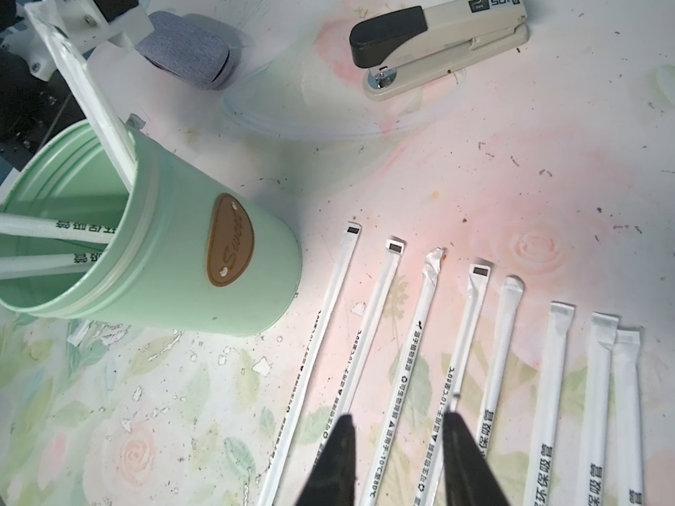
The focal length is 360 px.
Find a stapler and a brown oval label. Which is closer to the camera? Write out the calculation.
Stapler: pixel (414, 43), depth ≈ 30.6 cm
Brown oval label: pixel (231, 241), depth ≈ 23.9 cm
Comparison: 23.9 < 30.6
Closer: brown oval label
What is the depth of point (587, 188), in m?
0.269
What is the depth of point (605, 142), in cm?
27.6
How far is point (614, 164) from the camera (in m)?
0.269
